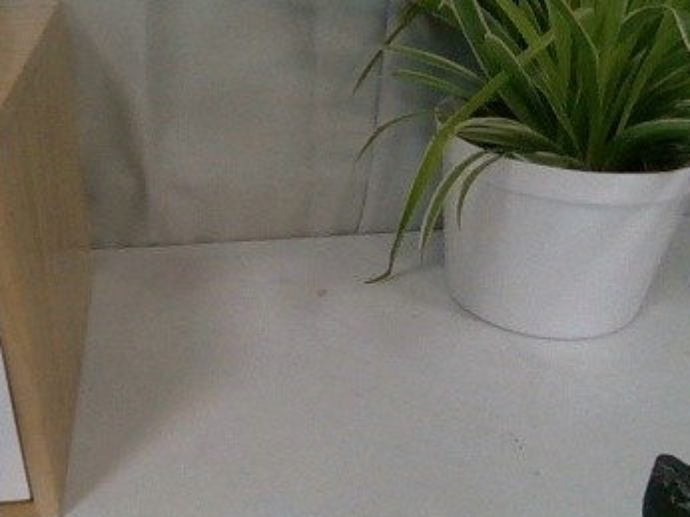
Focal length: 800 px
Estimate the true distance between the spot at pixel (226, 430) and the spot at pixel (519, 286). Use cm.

22.2 centimetres

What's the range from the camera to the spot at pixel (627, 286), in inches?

21.9 inches

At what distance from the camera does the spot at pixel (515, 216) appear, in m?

0.526 metres

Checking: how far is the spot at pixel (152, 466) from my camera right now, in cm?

42.8 centimetres

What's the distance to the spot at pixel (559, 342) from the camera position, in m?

0.564 metres

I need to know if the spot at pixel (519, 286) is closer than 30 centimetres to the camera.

No

